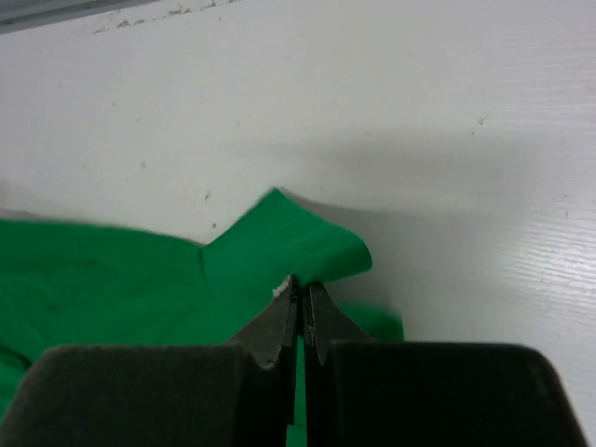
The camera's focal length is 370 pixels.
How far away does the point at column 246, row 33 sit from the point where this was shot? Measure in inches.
Around 11.9 inches.
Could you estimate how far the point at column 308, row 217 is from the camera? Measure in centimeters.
Somewhere near 26.6 centimeters.
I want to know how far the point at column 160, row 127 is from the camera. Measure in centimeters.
I'd say 34.7 centimeters.
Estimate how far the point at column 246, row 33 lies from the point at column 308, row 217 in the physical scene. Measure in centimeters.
Estimated: 16.5 centimeters.
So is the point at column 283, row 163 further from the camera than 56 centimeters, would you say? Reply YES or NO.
NO
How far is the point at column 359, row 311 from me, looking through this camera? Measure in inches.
Approximately 9.9 inches.
